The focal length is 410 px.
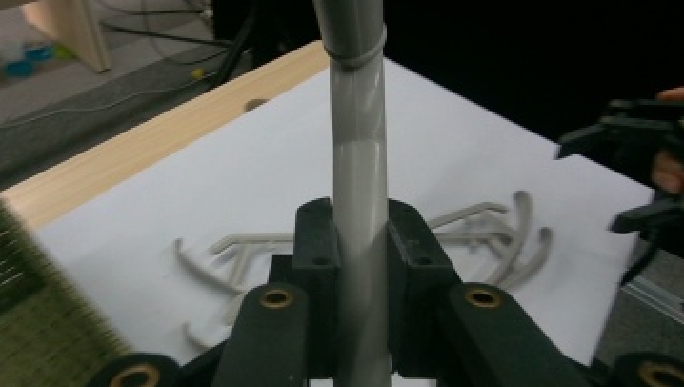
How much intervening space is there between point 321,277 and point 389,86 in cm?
63.7

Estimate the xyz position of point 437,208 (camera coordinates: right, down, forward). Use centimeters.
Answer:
(11.6, 1.9, 51.2)

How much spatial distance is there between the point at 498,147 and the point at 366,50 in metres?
0.56

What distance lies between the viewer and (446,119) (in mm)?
640

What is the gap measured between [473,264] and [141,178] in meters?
0.39

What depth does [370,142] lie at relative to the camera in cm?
9.8

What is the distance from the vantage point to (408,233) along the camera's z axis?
0.09 meters

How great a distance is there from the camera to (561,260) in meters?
0.49

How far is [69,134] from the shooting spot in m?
1.41

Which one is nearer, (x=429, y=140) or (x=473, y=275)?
(x=473, y=275)

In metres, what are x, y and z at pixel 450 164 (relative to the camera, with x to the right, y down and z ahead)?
(0.147, -0.039, 0.570)

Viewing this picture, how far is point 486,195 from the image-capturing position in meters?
0.54

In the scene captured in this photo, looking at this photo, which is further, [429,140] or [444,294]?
[429,140]

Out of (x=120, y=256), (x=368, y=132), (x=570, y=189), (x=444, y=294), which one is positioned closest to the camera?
(x=444, y=294)

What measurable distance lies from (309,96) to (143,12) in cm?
186.6

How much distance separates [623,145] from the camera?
36.4cm

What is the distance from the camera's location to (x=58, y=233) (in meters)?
0.40
